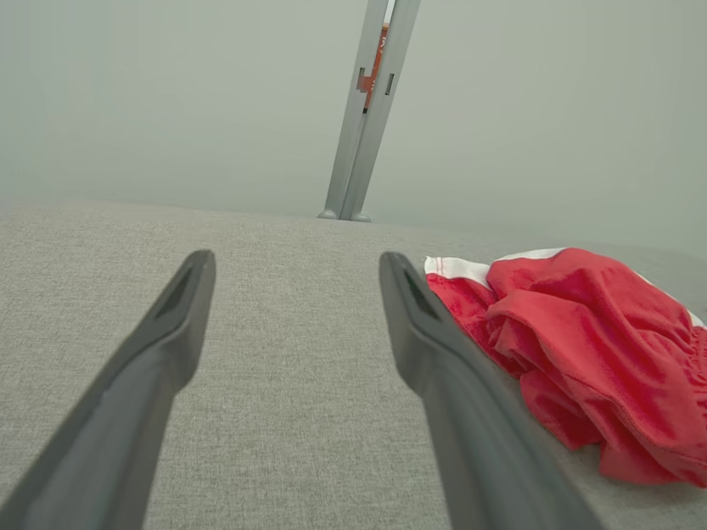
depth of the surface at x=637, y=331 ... 27cm
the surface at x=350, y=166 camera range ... 76cm
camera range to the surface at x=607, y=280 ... 30cm
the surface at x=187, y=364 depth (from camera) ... 8cm
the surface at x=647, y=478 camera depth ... 26cm
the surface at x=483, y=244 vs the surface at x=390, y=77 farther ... the surface at x=390, y=77
